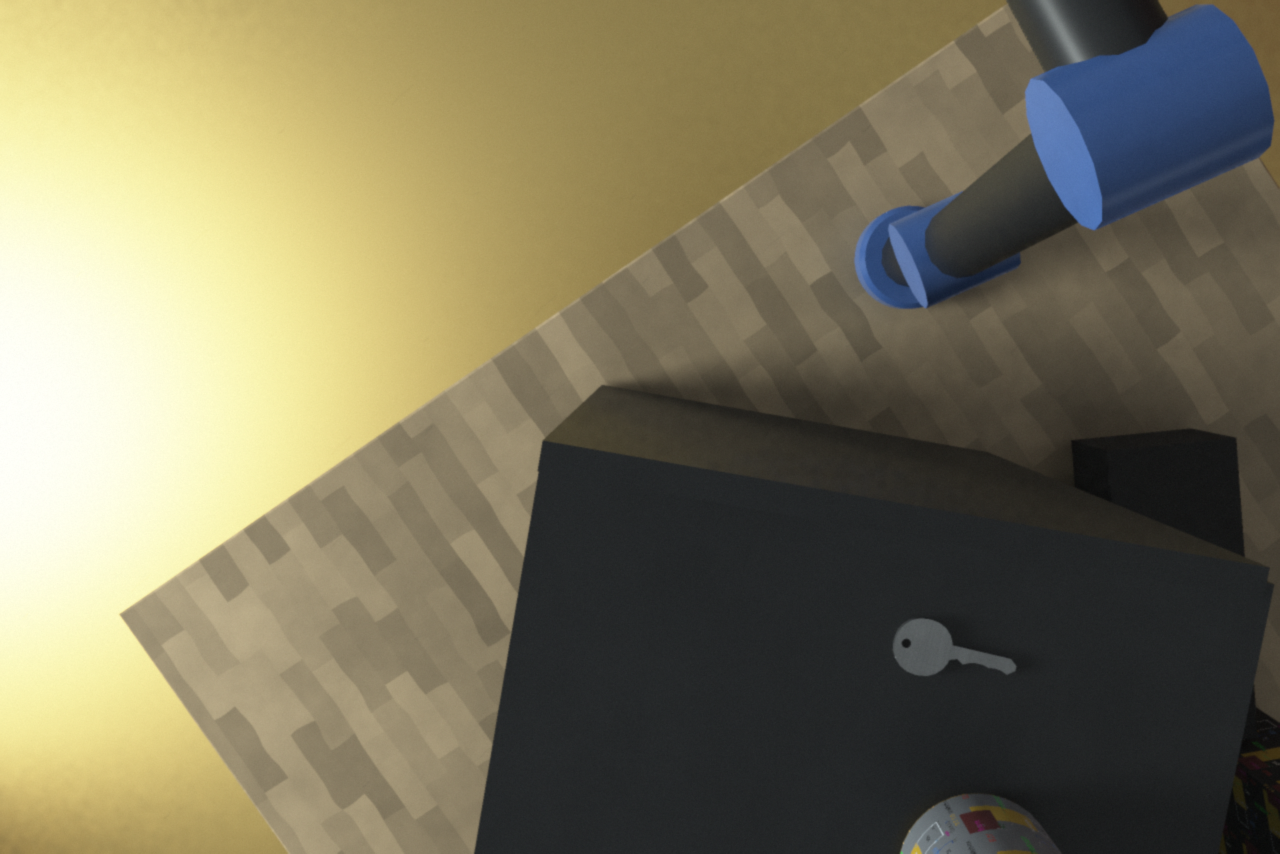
Prompt: How far off is the key located at (938, 649) from pixel (982, 179)? Report lengths in metres.
Response: 0.26 meters

Prompt: camera to pixel (382, 6) distance pls
Report lengths in metres.
Response: 1.94 meters

Prompt: Depth reading at pixel (131, 595)? Report lengths in metres.
Response: 2.01 meters

Prompt: Pixel (382, 6) and pixel (1271, 769): distance? Report lengths in metres.
Response: 1.46 meters

Prompt: What is the depth separation between pixel (982, 179) and pixel (1271, 769), the farther of the two? Report lengths in metres.
Response: 0.28 meters

Prompt: At what distance from the camera does the key located at (938, 649) appear? Report lengths in metres.
Response: 0.61 meters

Prompt: Please verify whether the lens is less than 4 meters from pixel (254, 413). Answer yes or no.
Response: Yes

